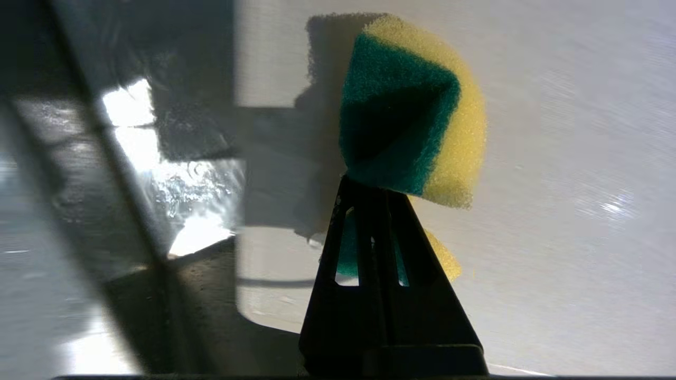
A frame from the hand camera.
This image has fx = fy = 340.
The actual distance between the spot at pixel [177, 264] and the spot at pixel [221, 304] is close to 0.08m.
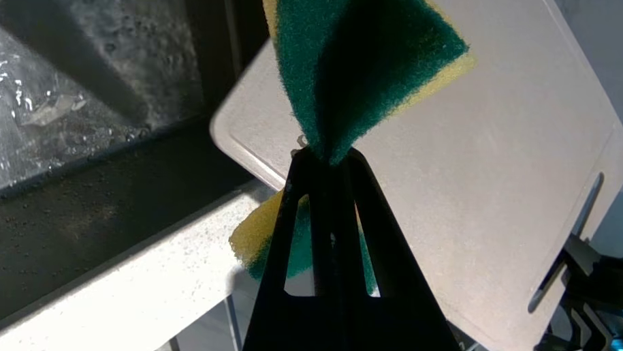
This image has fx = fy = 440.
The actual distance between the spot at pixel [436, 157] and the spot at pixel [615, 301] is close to 0.25m.
